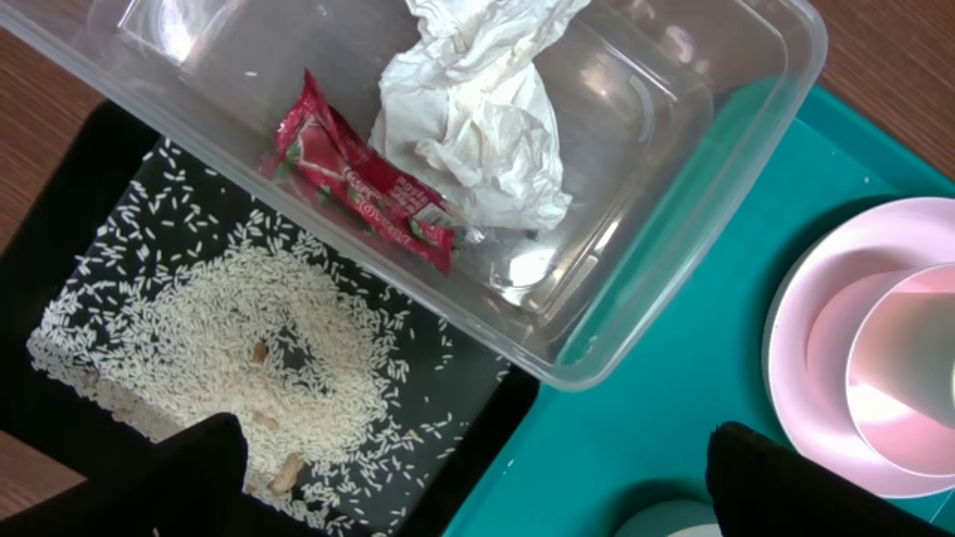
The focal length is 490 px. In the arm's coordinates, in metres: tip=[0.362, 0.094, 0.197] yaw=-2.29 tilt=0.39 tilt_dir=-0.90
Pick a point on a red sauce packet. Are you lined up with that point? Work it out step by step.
Red sauce packet: at (343, 166)
Going straight down, the gripper lands at: (458, 333)
Offset right in the picture ≈ -0.057 m
Offset up in the picture ≈ 0.075 m
Picture right, in the arm's axes = (cos(yaw), sin(yaw)) = (cos(-2.29), sin(-2.29)) = (-0.659, -0.752)
Picture up, in the arm's axes = (-sin(yaw), cos(yaw)) = (0.752, -0.659)
Move = offset right * picture right + offset up * picture up = -0.057 * (-0.659, -0.752) + 0.075 * (0.752, -0.659) = (0.094, -0.007) m
New position = tip + move = (0.362, 0.094) + (0.094, -0.007) = (0.456, 0.087) m
Length of the move = sqrt(0.094^2 + (-0.007)^2) = 0.094 m
Lined up (within 0.02 m)? 0.094 >= 0.02, so no
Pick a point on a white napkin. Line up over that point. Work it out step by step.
White napkin: at (466, 124)
Going straight down, the gripper lands at: (458, 333)
Offset right in the picture ≈ 0.004 m
Offset up in the picture ≈ 0.098 m
Picture right, in the arm's axes = (cos(yaw), sin(yaw)) = (cos(-2.29), sin(-2.29)) = (-0.659, -0.752)
Picture up, in the arm's axes = (-sin(yaw), cos(yaw)) = (0.752, -0.659)
Move = offset right * picture right + offset up * picture up = 0.004 * (-0.659, -0.752) + 0.098 * (0.752, -0.659) = (0.071, -0.068) m
New position = tip + move = (0.362, 0.094) + (0.071, -0.068) = (0.433, 0.026) m
Length of the move = sqrt(0.071^2 + (-0.068)^2) = 0.098 m
Already lined up (within 0.02 m)? 0.098 >= 0.02, so no
